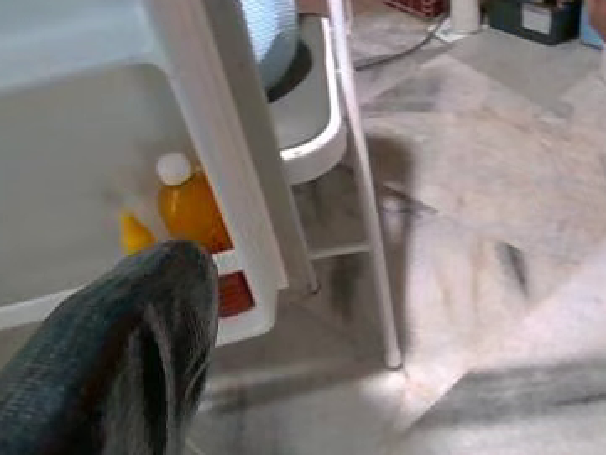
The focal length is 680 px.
Q1. Quick one: depth of the spot at x=271, y=289? (in millimeters) Answer in JSON.
A1. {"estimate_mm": 723}

Q2. Quick one: depth of the spot at x=59, y=318? (in millimeters) Answer in JSON.
A2. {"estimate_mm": 74}

Q3. Quick one: depth of the spot at x=114, y=173? (in millimeters) Answer in JSON.
A3. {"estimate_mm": 647}

Q4. Quick one: depth of the spot at x=502, y=405? (in millimeters) Answer in JSON.
A4. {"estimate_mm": 913}

Q5. Quick one: depth of the spot at x=491, y=165? (in millimeters) Answer in JSON.
A5. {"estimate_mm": 1256}

Q6. Quick one: depth of the spot at x=287, y=69? (in millimeters) Answer in JSON.
A6. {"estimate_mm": 829}

